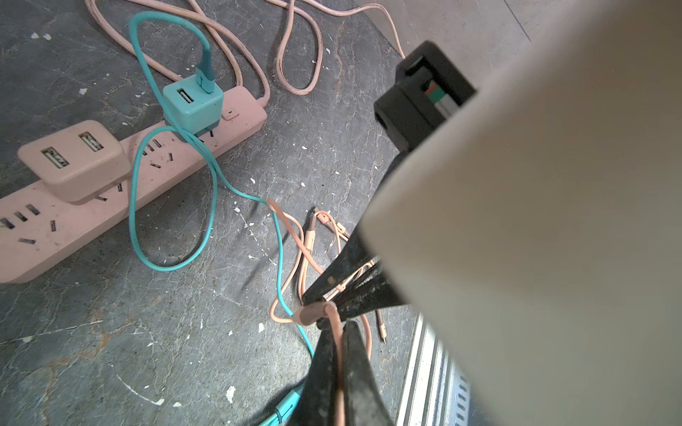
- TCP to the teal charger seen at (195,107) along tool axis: 0.14 meters
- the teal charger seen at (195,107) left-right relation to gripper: left
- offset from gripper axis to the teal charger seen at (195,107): 0.11 meters left / 0.07 meters up
